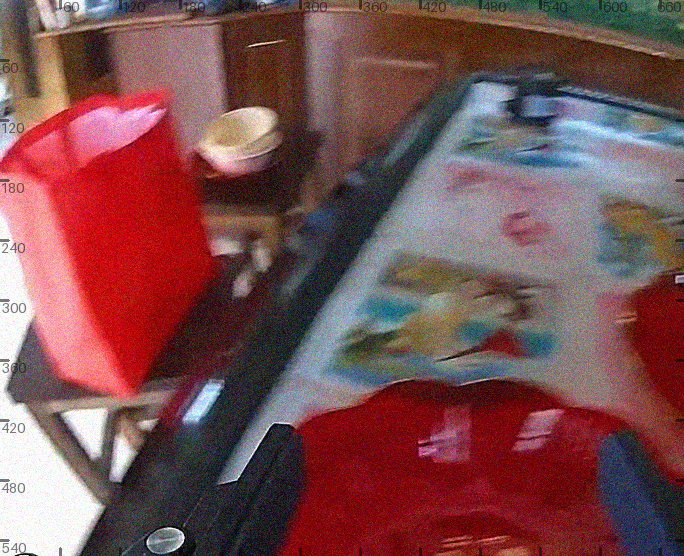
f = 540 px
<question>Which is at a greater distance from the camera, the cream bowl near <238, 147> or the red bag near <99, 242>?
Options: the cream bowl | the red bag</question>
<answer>the cream bowl</answer>
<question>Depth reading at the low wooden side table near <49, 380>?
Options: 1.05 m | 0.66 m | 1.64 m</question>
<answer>0.66 m</answer>
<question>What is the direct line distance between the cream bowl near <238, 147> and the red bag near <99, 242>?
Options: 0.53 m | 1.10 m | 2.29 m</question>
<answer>0.53 m</answer>
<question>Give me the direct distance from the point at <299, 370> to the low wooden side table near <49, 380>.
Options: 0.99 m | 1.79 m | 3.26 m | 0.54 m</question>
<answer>0.54 m</answer>
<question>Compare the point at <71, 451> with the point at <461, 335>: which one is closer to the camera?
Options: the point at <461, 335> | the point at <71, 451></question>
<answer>the point at <461, 335></answer>
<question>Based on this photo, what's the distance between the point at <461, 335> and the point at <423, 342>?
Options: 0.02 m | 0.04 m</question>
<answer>0.02 m</answer>
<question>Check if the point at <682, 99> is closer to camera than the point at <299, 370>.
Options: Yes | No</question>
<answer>No</answer>
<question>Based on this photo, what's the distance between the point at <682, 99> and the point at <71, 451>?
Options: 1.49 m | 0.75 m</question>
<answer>1.49 m</answer>
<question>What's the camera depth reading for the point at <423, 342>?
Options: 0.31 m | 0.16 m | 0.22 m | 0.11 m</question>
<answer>0.31 m</answer>
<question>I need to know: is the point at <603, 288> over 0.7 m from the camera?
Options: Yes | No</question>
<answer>No</answer>
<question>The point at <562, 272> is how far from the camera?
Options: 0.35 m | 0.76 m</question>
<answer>0.35 m</answer>
